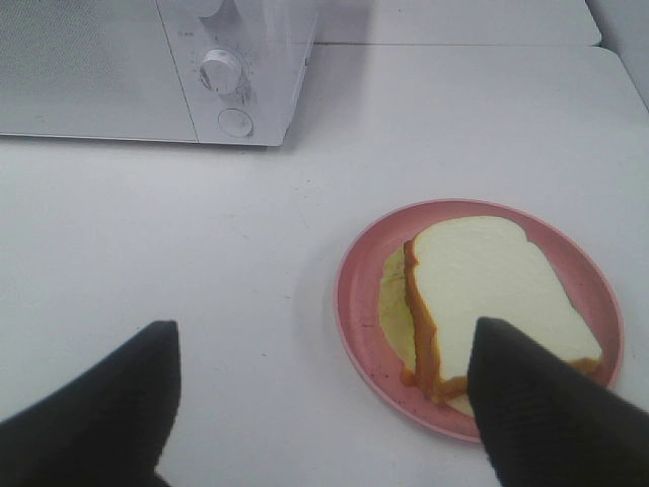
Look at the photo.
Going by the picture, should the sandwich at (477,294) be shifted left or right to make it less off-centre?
left
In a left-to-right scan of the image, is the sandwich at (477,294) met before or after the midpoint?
after
